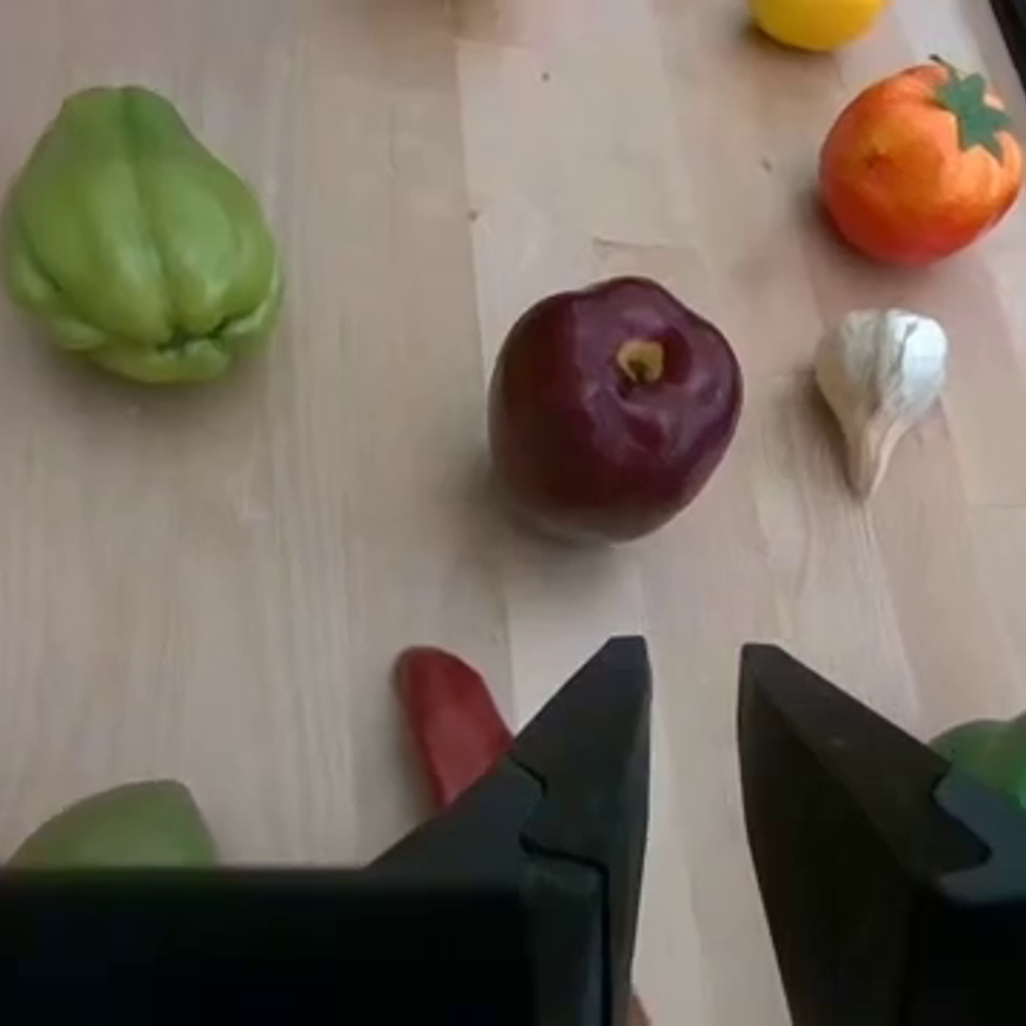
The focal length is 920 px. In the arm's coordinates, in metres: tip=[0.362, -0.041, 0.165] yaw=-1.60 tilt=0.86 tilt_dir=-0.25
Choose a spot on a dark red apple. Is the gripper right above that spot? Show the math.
Dark red apple: pixel (619, 380)
Spot straight below the gripper: (505, 855)
Error right in the image ≈ 0.013 m
Error up in the image ≈ 0.108 m
Image right, in the arm's axes = (cos(yaw), sin(yaw)) = (cos(-1.60), sin(-1.60)) = (-0.029, -1.000)
Image up, in the arm's axes = (-sin(yaw), cos(yaw)) = (1.000, -0.029)
Move = error right · image right + error up · image up = 0.013 · (-0.029, -1.000) + 0.108 · (1.000, -0.029) = (0.108, -0.016) m
New position = tip + move = (0.362, -0.041) + (0.108, -0.016) = (0.470, -0.057) m
Distance to move = √(0.108² + (-0.016)²) = 0.109 m
Lined up (within 0.02 m)? 0.109 ≥ 0.02, so no
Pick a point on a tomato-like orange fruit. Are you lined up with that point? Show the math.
Tomato-like orange fruit: pixel (924, 152)
Spot straight below the gripper: (505, 855)
Error right in the image ≈ 0.138 m
Error up in the image ≈ 0.251 m
Image right, in the arm's axes = (cos(yaw), sin(yaw)) = (cos(-1.60), sin(-1.60)) = (-0.029, -1.000)
Image up, in the arm's axes = (-sin(yaw), cos(yaw)) = (1.000, -0.029)
Move = error right · image right + error up · image up = 0.138 · (-0.029, -1.000) + 0.251 · (1.000, -0.029) = (0.247, -0.145) m
New position = tip + move = (0.362, -0.041) + (0.247, -0.145) = (0.609, -0.186) m
Distance to move = √(0.247² + (-0.145)²) = 0.286 m
Lined up (within 0.02 m)? 0.286 ≥ 0.02, so no
